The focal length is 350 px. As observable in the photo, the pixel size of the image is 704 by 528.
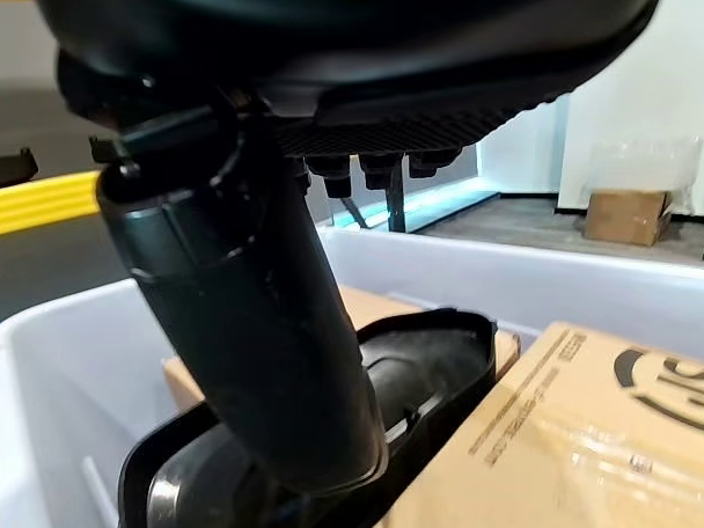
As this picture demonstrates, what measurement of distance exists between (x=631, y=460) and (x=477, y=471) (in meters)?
0.072

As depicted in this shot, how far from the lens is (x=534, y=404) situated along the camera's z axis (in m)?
0.205

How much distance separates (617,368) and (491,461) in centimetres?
11.2

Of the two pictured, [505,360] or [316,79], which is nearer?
[316,79]

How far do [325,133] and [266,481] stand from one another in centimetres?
15.8

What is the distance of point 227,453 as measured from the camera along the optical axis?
172 mm

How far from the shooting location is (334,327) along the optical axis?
0.069 metres

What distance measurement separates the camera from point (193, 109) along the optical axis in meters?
0.052

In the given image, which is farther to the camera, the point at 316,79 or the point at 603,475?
the point at 603,475

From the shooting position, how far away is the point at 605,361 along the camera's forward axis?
227 millimetres

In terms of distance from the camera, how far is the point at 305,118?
62mm

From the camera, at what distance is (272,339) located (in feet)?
0.200

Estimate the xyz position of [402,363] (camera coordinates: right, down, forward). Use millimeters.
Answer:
(33, 65, 225)

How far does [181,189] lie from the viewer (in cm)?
5.1

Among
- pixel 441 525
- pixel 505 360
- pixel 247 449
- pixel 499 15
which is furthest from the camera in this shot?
pixel 505 360

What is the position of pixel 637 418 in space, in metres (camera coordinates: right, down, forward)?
(0.152, 0.082, 0.185)

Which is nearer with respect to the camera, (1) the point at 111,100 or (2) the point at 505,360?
(1) the point at 111,100

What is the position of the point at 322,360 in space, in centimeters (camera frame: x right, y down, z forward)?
(-0.6, 1.9, 6.7)

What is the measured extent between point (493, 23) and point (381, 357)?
20.9 cm

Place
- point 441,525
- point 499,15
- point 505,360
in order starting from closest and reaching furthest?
point 499,15
point 441,525
point 505,360

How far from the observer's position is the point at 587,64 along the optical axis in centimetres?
4.9

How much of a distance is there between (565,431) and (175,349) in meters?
0.203
